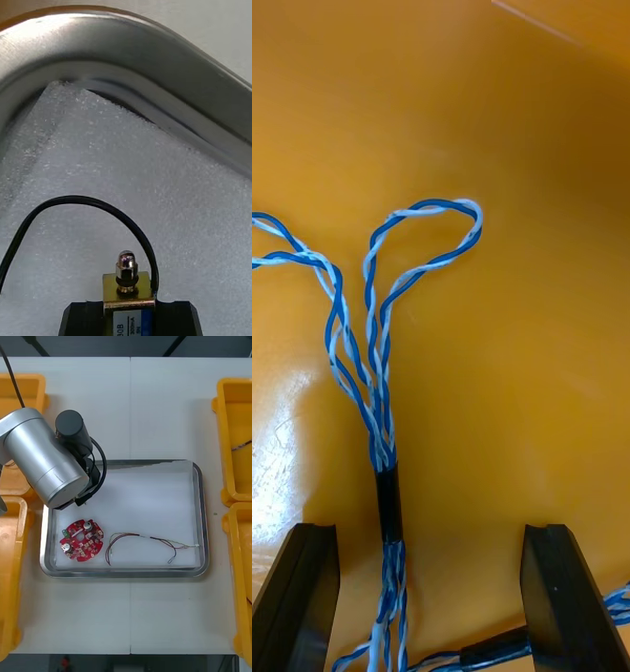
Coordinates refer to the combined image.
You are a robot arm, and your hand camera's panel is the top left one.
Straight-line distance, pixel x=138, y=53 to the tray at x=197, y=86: 0.015 meters.
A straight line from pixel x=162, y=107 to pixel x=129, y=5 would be 0.033 meters long.
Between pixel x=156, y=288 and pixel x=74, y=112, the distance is 0.065 meters.
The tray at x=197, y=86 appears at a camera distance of 0.081 meters.
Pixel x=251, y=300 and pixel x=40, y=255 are 0.076 meters apart.
